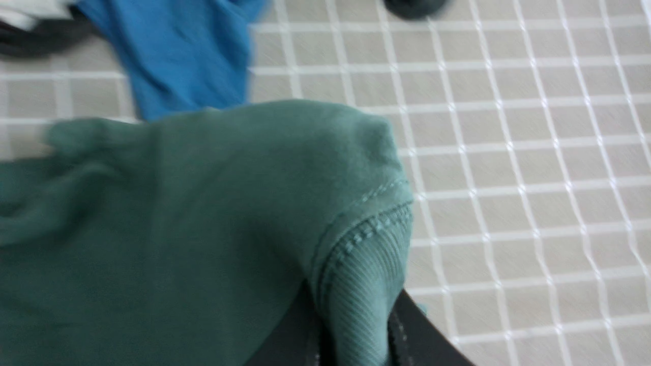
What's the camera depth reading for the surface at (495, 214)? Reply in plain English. Its depth is about 42 cm.
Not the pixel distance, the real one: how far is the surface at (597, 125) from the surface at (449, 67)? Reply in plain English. ~16 cm
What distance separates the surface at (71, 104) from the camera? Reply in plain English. I'd say 37 cm.
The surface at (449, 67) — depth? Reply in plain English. The depth is 44 cm.
